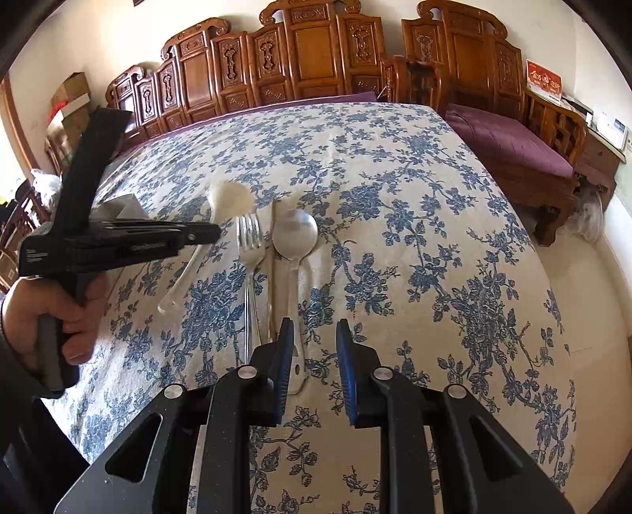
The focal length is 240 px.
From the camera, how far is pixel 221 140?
47.2 cm

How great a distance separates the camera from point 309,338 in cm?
17.0

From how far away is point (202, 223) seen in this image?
20.4 centimetres

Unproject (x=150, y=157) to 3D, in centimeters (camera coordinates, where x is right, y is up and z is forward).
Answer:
(-47.9, 31.9, 53.8)

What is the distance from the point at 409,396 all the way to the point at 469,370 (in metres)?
0.109

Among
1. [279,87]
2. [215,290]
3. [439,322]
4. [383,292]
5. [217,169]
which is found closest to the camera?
[439,322]

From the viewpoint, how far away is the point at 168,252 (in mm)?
132

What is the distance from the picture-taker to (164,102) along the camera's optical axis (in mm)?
1095

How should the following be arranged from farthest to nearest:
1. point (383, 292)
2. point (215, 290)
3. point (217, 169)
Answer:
point (217, 169) > point (215, 290) > point (383, 292)

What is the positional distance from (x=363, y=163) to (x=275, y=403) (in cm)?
31.6

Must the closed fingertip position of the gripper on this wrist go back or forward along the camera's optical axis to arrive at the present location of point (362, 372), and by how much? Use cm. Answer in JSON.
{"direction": "back", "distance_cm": 4.7}

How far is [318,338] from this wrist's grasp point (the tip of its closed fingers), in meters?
0.042

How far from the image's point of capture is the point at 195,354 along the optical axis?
17.1 cm

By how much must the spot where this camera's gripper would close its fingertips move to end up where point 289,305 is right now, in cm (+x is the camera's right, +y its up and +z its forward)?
(-2.0, 0.6, 5.9)

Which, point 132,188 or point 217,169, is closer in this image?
point 217,169

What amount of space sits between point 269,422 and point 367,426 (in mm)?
31

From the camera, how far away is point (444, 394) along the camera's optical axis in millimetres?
64

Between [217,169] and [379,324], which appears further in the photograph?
[217,169]

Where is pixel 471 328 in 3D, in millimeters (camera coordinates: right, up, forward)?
(119, -47, 154)

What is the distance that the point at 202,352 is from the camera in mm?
172

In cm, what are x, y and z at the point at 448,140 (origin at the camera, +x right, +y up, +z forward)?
(24.2, 22.7, 34.8)

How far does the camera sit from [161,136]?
3.912 ft

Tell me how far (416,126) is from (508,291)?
1.244 feet

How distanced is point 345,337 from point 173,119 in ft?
5.651

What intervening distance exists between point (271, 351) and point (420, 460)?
0.221 ft

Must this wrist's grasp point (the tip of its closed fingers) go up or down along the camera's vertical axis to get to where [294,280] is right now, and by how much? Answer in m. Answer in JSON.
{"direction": "up", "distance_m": 0.025}

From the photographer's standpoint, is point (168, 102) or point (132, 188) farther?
point (168, 102)
